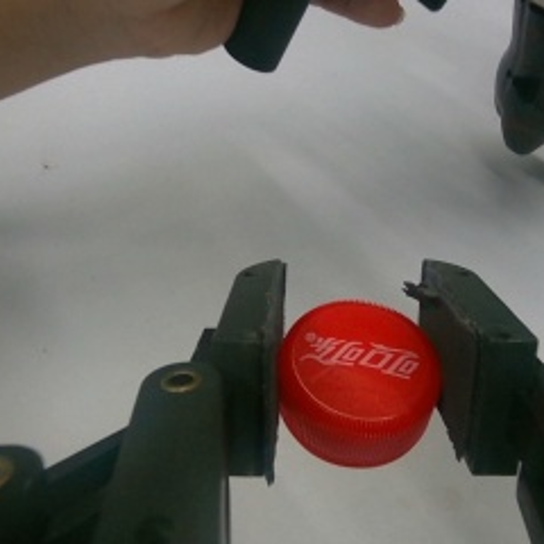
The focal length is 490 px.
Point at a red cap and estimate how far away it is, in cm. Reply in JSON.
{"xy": [359, 372], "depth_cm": 7.8}
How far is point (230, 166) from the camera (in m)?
0.286
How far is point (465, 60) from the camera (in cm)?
32.1
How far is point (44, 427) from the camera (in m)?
0.206
